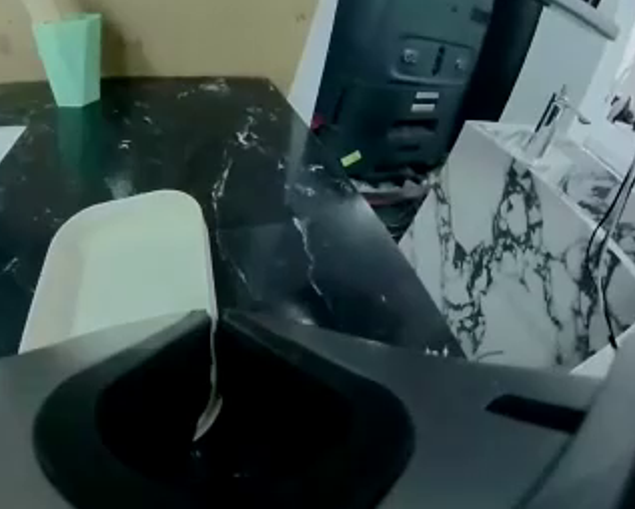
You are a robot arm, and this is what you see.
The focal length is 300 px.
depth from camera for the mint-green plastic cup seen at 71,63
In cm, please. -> about 18.0 cm
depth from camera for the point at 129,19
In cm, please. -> about 22.6 cm
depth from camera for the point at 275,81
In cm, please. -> about 39.5 cm
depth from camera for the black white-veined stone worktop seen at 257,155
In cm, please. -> about 25.0 cm
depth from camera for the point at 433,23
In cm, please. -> about 69.8 cm
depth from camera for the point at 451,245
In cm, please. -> about 67.0 cm
